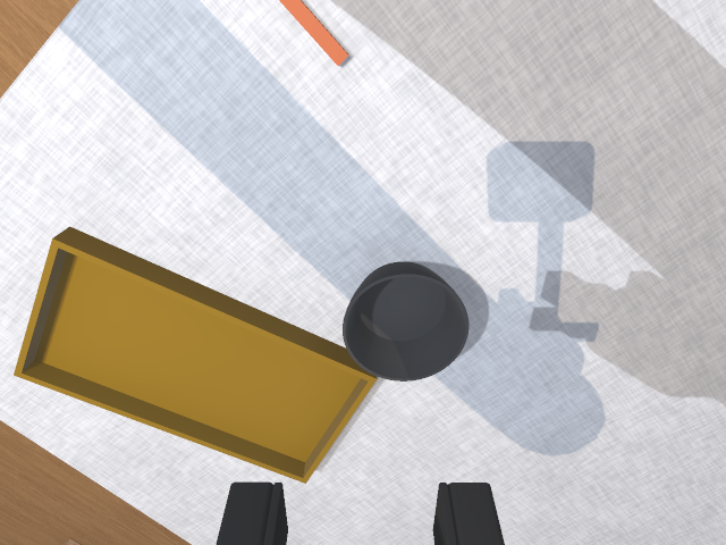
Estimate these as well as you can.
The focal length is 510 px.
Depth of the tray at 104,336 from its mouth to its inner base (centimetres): 1.7 cm
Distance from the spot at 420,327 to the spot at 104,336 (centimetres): 24.2 cm
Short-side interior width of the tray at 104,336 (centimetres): 11.7 cm
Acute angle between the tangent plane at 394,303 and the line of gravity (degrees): 90 deg
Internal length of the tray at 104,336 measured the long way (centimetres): 23.5 cm
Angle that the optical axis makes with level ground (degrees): 64 deg
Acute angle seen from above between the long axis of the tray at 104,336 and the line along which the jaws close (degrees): 28 deg
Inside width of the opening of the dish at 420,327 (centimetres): 8.3 cm
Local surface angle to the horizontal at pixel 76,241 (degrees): 89 deg
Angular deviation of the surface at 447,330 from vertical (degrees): 15 deg
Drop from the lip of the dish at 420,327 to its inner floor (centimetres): 3.6 cm
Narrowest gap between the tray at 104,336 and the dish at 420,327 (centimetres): 1.5 cm
